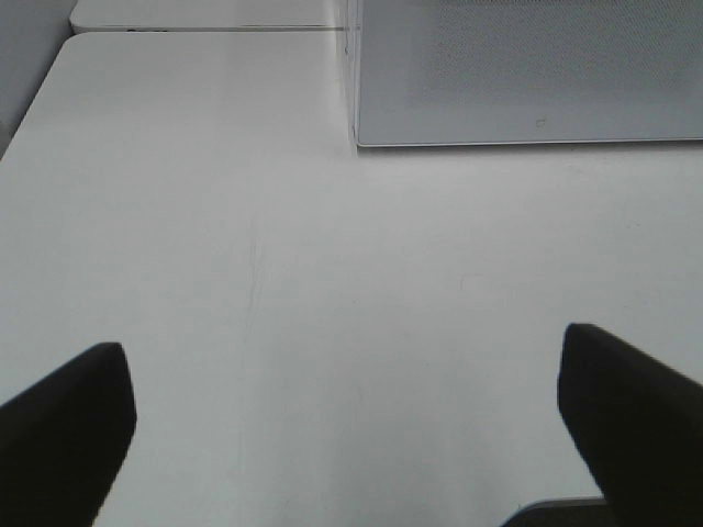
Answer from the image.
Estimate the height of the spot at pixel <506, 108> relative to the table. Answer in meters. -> 0.052 metres
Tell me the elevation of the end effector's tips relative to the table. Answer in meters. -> 0.240 metres
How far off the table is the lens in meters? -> 0.352 metres
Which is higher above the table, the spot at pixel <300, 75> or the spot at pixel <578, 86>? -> the spot at pixel <578, 86>
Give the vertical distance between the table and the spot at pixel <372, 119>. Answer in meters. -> 0.047 metres
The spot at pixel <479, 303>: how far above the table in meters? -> 0.000 metres
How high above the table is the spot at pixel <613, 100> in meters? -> 0.057 metres
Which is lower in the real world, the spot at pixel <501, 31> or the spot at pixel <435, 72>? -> the spot at pixel <435, 72>
